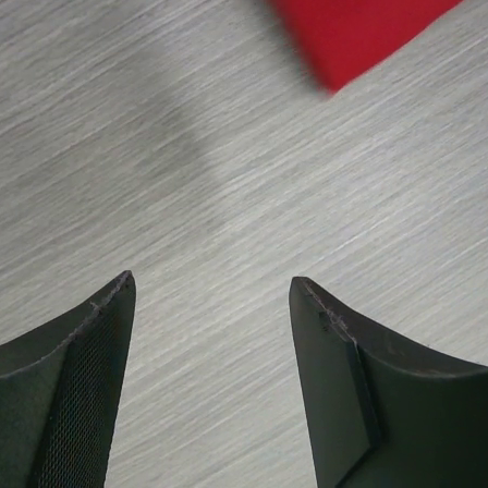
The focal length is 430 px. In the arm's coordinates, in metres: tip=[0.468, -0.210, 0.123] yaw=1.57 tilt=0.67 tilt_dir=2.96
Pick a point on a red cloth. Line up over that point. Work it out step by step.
Red cloth: pixel (349, 14)
Where the gripper would land: (192, 221)
Offset right in the image ≈ 0.085 m
Offset up in the image ≈ 0.114 m
Image right, in the arm's axes = (cos(yaw), sin(yaw)) = (cos(1.57), sin(1.57)) = (0.001, 1.000)
Image up, in the arm's axes = (-sin(yaw), cos(yaw)) = (-1.000, 0.001)
Move = offset right × image right + offset up × image up = 0.085 × (0.001, 1.000) + 0.114 × (-1.000, 0.001) = (-0.114, 0.085) m
New position = tip + move = (0.468, -0.210) + (-0.114, 0.085) = (0.354, -0.125) m
Distance to move = √((-0.114)² + 0.085²) = 0.142 m
Lined up before the move (within 0.02 m)? 0.142 ≥ 0.02, so no
